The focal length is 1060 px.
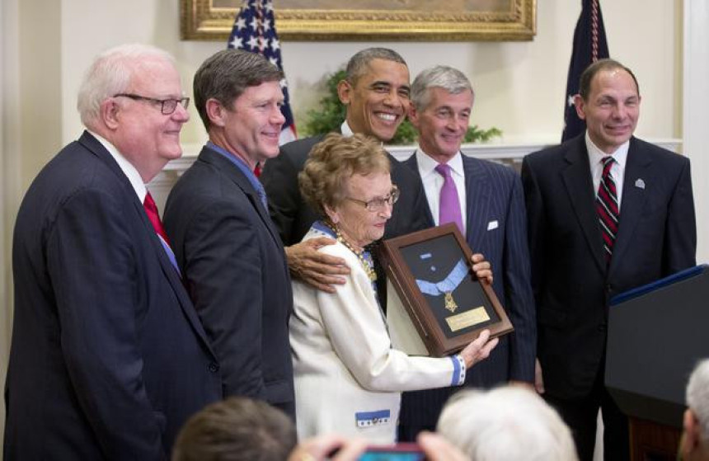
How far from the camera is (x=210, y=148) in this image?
310 cm

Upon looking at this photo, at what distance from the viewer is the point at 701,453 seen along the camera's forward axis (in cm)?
204

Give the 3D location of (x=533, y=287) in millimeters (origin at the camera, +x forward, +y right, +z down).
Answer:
(4316, 731, 232)

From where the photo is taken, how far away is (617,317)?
12.2 ft

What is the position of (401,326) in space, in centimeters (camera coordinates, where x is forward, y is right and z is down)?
(335, 15, 30)

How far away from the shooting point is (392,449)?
1.59m

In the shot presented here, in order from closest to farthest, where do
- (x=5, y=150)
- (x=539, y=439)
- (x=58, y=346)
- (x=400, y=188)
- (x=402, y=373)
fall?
(x=539, y=439), (x=58, y=346), (x=402, y=373), (x=400, y=188), (x=5, y=150)

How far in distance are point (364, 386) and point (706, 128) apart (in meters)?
4.08

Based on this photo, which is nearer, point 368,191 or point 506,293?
point 368,191

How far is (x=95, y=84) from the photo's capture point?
9.17ft

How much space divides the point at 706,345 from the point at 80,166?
6.80 ft

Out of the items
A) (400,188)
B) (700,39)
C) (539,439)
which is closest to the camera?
(539,439)

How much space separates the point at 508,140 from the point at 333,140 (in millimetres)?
3200

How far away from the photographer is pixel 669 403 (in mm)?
3275

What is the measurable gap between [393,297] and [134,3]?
2.97m

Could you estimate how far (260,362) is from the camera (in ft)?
9.38

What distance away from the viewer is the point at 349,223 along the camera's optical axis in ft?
10.5

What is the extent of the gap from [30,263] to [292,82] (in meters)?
3.48

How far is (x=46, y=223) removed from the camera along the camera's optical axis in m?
2.57

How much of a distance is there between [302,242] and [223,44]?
2828 millimetres

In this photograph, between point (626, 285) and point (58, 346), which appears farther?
point (626, 285)

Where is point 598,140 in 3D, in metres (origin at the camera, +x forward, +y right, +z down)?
(4.29, 0.99, -0.36)

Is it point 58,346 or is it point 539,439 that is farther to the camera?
point 58,346
